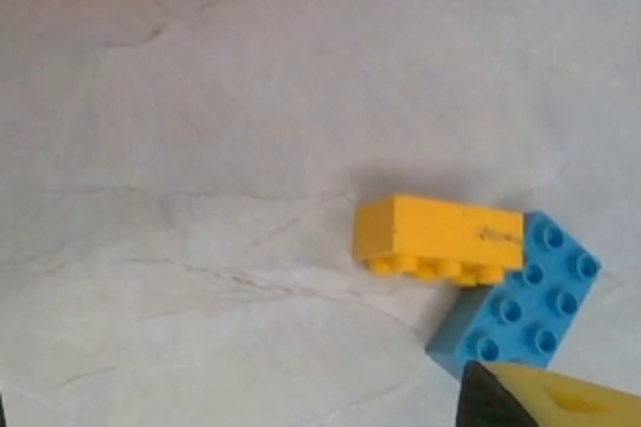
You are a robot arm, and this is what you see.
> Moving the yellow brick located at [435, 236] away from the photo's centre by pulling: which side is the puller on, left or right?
Right
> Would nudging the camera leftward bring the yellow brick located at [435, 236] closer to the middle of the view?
No
